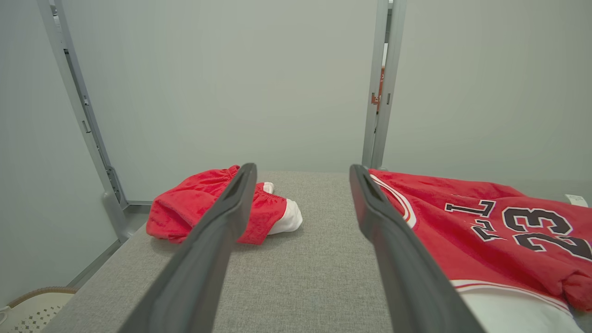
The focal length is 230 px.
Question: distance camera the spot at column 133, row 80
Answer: The spot at column 133, row 80 sits about 732 mm away.

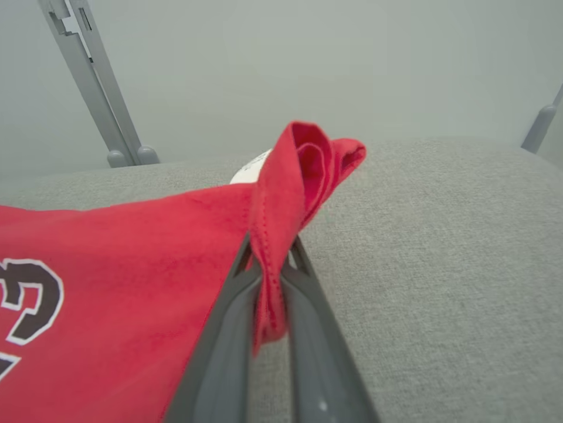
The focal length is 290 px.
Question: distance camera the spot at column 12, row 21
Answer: The spot at column 12, row 21 sits about 427 mm away.

